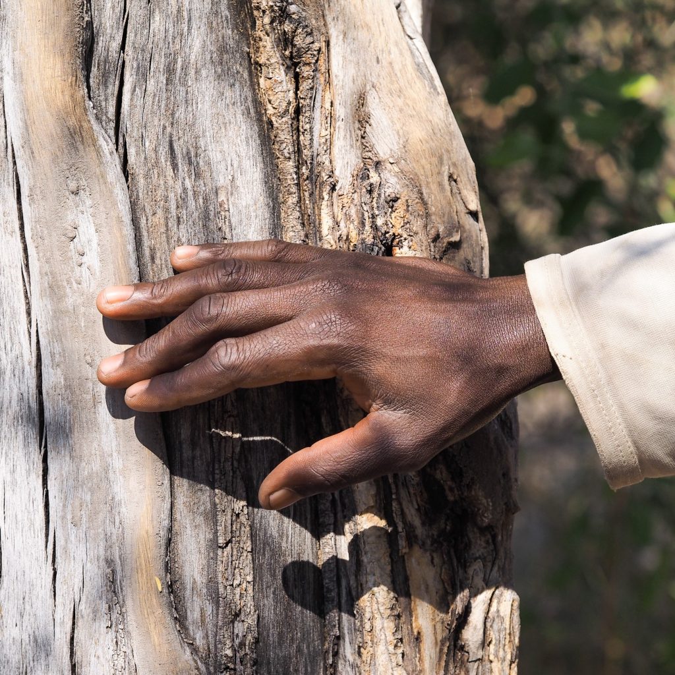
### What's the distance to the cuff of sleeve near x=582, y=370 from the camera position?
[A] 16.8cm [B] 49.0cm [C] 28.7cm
B

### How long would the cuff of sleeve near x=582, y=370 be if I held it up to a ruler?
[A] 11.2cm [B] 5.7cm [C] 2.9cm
A

